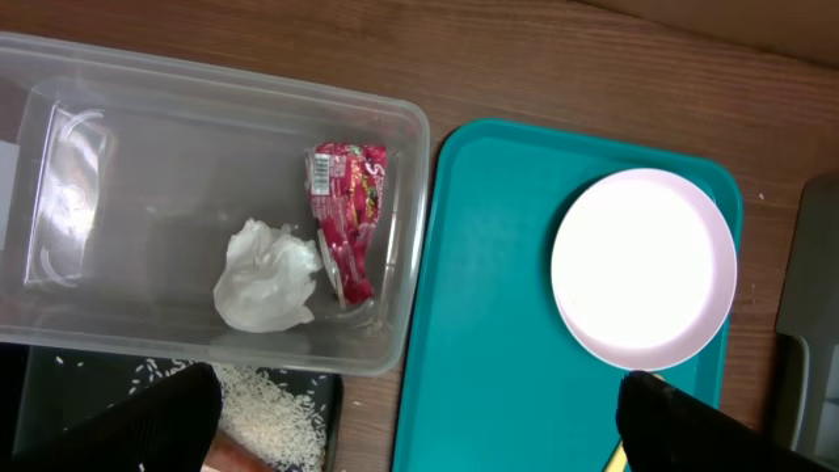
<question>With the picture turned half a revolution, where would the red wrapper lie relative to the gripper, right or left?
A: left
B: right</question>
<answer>B</answer>
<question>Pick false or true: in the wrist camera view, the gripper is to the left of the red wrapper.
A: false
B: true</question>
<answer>A</answer>
